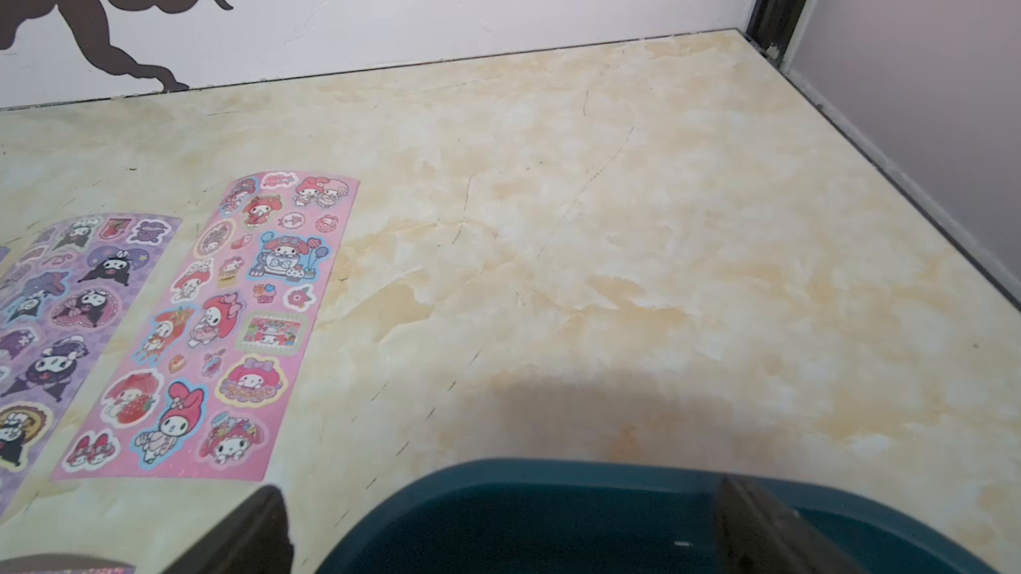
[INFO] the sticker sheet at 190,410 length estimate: 17.2 centimeters
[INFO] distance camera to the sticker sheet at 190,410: 19.2 centimeters
